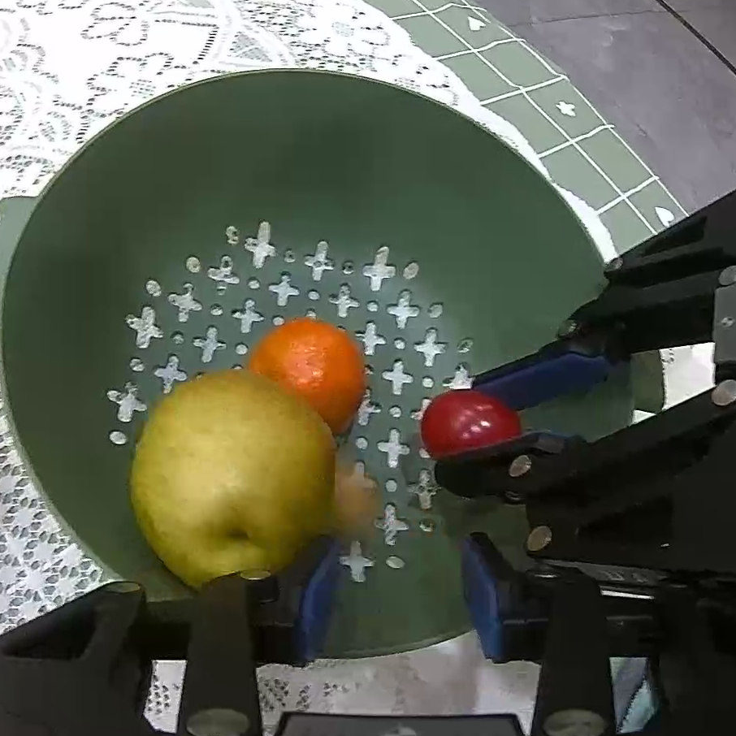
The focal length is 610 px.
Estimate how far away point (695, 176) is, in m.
1.139
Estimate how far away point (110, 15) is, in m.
0.290
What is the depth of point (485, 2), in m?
1.169
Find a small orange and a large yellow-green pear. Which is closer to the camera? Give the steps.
Small orange: pixel (307, 355), depth ≈ 20.5 cm
Large yellow-green pear: pixel (231, 476), depth ≈ 14.6 cm
Compare the depths: 14.6 < 20.5
Closer to the camera: large yellow-green pear
